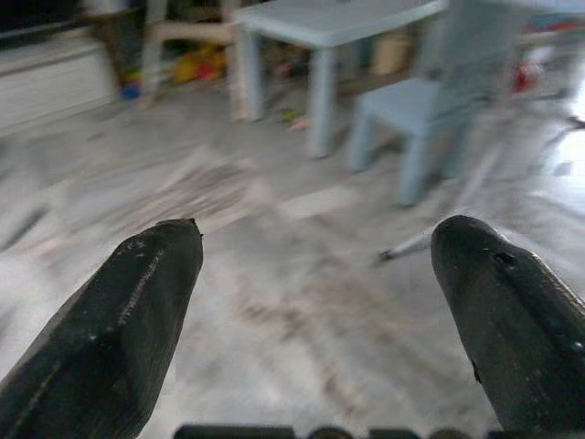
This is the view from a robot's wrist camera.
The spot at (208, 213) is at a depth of 1235 millimeters.
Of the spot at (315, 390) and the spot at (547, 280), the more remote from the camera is the spot at (315, 390).
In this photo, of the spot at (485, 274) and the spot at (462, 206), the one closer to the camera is the spot at (485, 274).
